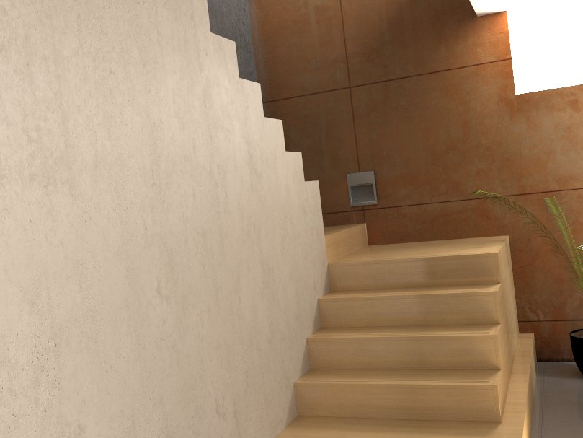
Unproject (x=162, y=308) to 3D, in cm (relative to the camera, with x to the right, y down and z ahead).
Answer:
(-48, 34, 240)

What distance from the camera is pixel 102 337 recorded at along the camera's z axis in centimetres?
208

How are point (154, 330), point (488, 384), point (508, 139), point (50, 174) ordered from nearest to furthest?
point (50, 174) → point (154, 330) → point (488, 384) → point (508, 139)

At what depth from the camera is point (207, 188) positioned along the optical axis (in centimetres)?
279

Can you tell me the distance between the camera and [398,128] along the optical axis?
4906mm

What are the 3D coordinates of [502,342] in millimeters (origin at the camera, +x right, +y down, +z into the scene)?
(1145, 668, 3502)

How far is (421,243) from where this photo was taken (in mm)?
4779

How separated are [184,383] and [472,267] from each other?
79.2 inches

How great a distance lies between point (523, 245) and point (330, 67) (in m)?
2.00

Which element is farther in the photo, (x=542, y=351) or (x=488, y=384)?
(x=542, y=351)

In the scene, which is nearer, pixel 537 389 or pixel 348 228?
pixel 537 389

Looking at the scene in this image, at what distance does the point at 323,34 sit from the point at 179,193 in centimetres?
293

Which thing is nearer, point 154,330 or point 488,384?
point 154,330

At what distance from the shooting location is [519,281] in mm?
4666

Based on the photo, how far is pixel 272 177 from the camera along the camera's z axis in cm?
346

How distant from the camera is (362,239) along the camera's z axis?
4936 mm

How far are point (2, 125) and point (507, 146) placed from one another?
372cm

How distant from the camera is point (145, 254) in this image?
2329mm

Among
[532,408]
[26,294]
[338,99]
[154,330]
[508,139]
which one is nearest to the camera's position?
[26,294]

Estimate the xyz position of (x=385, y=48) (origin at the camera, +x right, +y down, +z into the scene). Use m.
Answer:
(0.73, -1.31, 4.89)

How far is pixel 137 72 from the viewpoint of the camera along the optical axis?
7.80 feet

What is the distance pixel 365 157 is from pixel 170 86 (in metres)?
2.66

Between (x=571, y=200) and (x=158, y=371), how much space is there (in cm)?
332
